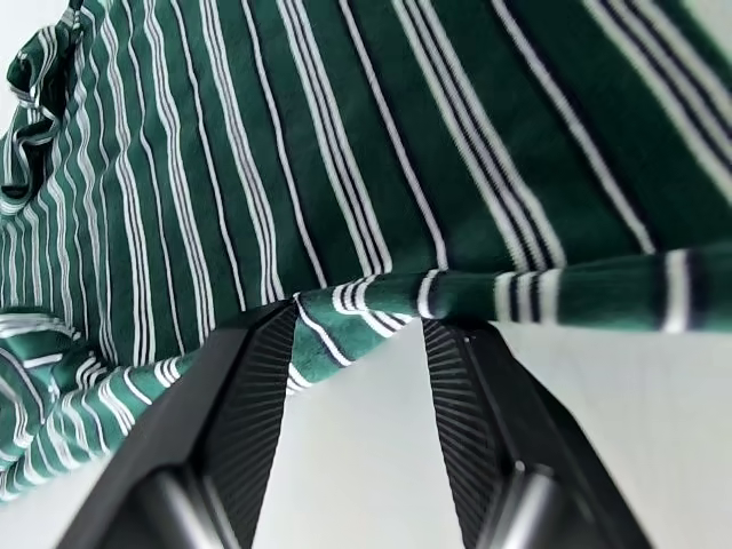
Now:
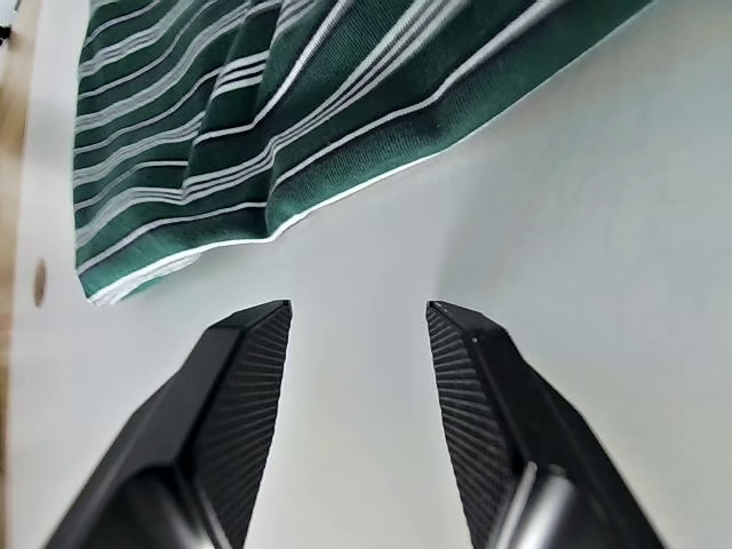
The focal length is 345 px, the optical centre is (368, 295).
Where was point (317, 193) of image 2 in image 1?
moved
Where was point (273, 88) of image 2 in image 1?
moved
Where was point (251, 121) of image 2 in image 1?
moved
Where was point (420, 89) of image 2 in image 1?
moved
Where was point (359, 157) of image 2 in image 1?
moved
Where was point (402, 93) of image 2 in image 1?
moved
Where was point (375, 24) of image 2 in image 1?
moved
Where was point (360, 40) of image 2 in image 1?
moved
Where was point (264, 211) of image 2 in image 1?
moved
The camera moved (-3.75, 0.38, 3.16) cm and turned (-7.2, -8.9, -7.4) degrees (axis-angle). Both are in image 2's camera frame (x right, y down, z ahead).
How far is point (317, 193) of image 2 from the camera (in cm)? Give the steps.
Same point in image 1: it moved, so can't triangulate
Depth by eye ≈ 12.9 cm
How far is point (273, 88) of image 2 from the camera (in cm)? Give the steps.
Same point in image 1: it moved, so can't triangulate
Depth by eye ≈ 13.7 cm
